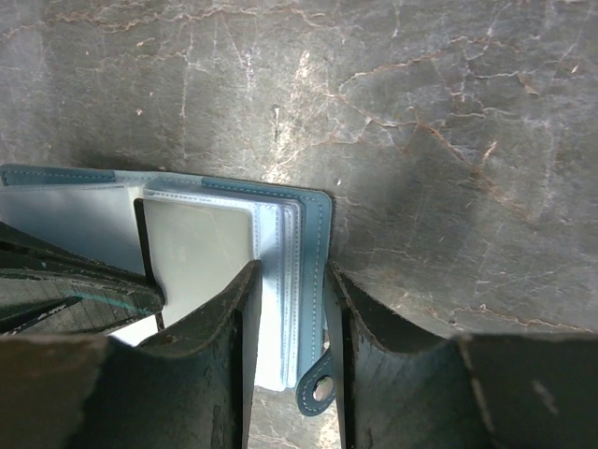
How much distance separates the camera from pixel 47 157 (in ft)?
0.624

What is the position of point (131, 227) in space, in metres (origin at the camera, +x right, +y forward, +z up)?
(-0.077, 0.168, -0.001)

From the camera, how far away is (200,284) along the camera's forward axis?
16.7 cm

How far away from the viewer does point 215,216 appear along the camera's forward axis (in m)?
0.150

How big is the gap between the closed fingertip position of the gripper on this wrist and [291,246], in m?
0.009

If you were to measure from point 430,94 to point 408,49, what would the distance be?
0.016 meters

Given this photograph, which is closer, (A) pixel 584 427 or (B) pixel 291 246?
(A) pixel 584 427

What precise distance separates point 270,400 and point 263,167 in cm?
12.7

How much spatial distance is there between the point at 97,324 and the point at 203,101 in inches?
4.23

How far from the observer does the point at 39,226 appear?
16.4 cm

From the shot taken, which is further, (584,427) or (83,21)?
(83,21)

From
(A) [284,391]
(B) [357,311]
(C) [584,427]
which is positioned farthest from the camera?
(A) [284,391]

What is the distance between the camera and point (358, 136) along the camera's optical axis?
132 millimetres

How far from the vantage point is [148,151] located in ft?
0.546

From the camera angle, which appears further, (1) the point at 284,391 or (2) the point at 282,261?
(1) the point at 284,391

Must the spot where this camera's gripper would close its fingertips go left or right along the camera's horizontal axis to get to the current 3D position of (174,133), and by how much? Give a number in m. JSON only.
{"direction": "left", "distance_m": 0.051}

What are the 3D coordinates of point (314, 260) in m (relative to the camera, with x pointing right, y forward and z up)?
(0.007, 0.154, -0.015)

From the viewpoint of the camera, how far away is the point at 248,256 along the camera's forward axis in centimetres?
15.3

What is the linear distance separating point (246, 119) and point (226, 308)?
80mm

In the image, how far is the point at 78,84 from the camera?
167 mm

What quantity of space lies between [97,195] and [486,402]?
0.171 meters

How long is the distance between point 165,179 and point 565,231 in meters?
0.158

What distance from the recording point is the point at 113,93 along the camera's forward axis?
0.162m

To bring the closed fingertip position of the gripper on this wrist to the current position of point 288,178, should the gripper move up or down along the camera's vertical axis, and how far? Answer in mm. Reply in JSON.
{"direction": "up", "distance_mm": 37}

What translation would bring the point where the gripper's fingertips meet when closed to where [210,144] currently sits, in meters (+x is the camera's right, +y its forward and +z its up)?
(-0.034, 0.005, 0.052)

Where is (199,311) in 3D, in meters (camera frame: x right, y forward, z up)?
(-0.025, 0.095, -0.022)

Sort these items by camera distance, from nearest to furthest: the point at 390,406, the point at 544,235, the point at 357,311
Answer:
1. the point at 390,406
2. the point at 357,311
3. the point at 544,235
